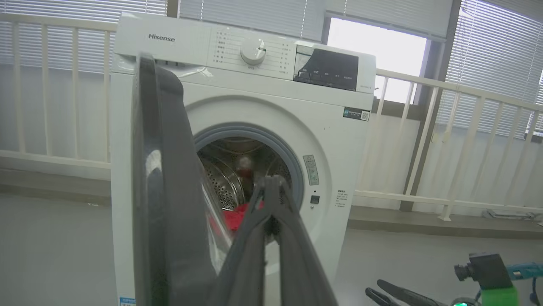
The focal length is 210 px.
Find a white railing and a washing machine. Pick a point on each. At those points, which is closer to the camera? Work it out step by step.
White railing: at (449, 201), depth ≈ 158.0 cm
Washing machine: at (278, 97), depth ≈ 49.5 cm
Compare the depths: 49.5 < 158.0
Closer to the camera: washing machine
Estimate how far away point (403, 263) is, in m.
1.164
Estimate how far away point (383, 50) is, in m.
1.395
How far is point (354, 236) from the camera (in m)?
1.406
